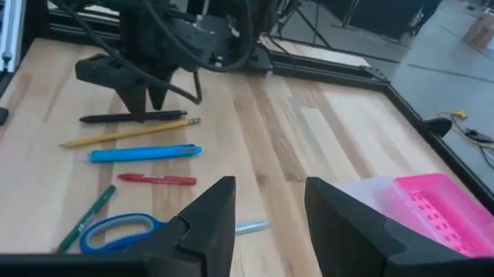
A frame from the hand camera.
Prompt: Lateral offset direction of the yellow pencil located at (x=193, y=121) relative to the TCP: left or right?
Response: Left

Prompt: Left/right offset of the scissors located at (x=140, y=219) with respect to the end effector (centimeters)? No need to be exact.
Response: Left 11 centimeters

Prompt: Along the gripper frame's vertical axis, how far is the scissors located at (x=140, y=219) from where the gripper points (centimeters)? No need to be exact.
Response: Down 14 centimeters

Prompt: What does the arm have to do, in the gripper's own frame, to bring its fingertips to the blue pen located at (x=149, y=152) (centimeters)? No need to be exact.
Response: Left 12 centimeters, down 10 centimeters, forward 26 centimeters

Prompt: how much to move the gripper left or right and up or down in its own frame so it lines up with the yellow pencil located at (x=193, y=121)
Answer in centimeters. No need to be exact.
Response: Left 8 centimeters, down 9 centimeters

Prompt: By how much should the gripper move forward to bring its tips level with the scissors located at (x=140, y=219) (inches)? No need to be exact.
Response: 7 inches

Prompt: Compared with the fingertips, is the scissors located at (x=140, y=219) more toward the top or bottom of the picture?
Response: Bottom

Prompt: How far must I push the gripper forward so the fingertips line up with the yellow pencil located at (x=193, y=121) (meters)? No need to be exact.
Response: 0.35 meters

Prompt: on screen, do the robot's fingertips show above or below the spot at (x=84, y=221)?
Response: Above

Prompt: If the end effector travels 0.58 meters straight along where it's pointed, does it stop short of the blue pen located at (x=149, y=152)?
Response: Nope

